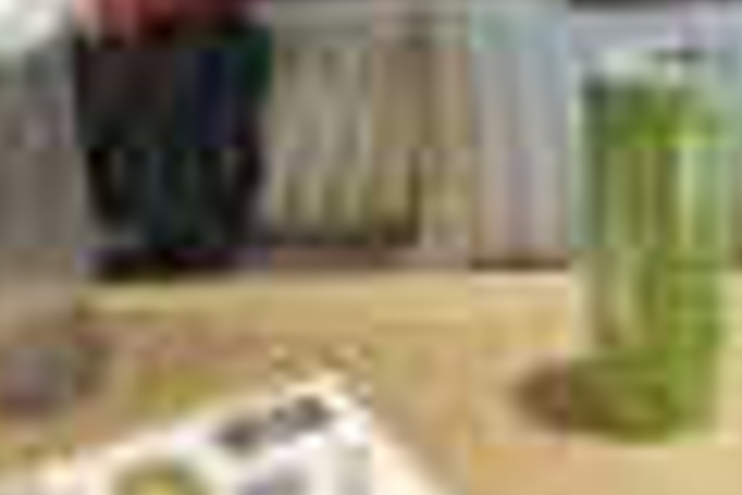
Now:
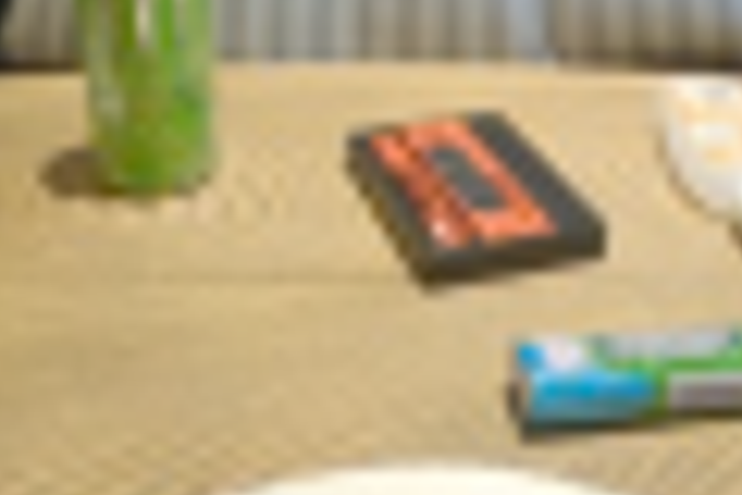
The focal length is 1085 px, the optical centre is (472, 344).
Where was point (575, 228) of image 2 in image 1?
out of view
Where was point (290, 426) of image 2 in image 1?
out of view
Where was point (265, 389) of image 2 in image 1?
out of view
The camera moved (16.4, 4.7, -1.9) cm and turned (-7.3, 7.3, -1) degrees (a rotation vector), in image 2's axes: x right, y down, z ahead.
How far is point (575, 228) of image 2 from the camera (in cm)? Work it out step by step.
In image 1: out of view, so can't triangulate
Estimated depth ≈ 43.1 cm
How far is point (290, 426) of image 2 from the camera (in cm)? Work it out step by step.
In image 1: out of view, so can't triangulate
Estimated depth ≈ 34.8 cm
